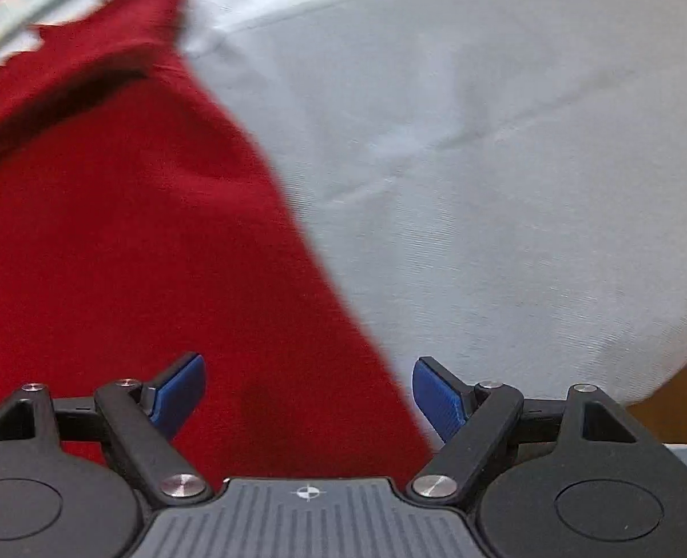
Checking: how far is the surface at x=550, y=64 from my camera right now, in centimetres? 25.7 centimetres.
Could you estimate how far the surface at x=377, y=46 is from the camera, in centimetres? 27.7 centimetres.
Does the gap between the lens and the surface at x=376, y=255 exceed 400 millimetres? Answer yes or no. No.
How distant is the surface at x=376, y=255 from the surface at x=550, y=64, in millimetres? 202 millimetres.
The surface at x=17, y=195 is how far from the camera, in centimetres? 25.6 centimetres.
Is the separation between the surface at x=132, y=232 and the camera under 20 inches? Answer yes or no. Yes.
